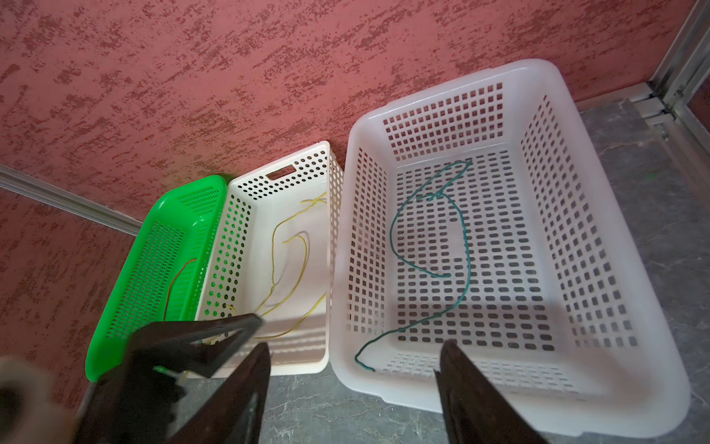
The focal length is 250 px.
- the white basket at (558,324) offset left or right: 8.7in right
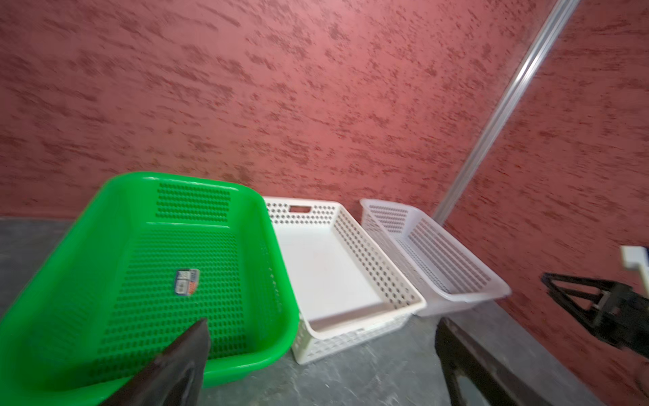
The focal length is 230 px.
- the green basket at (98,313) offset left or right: 11.5in left
